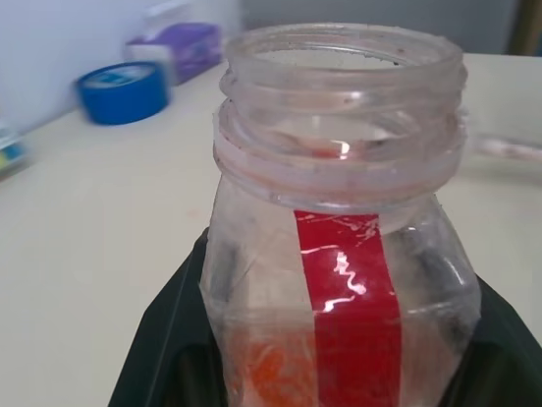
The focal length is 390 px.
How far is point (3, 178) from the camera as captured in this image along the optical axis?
16.89 inches

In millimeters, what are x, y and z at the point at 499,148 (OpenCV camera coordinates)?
(188, -45, 312)

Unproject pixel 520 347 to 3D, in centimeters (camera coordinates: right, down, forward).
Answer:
(4.1, 2.4, 6.2)

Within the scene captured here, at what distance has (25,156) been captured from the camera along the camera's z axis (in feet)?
1.45

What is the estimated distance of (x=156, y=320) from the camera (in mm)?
66

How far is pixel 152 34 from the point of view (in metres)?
0.60

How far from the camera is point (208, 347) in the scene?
6.1 centimetres

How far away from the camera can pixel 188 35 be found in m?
0.61

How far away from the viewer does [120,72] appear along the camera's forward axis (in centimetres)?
57.2

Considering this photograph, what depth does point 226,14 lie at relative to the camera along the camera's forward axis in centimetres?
82.0

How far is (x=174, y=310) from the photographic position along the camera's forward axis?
0.07m

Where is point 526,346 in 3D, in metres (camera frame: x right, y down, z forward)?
(0.042, 0.024, 0.063)
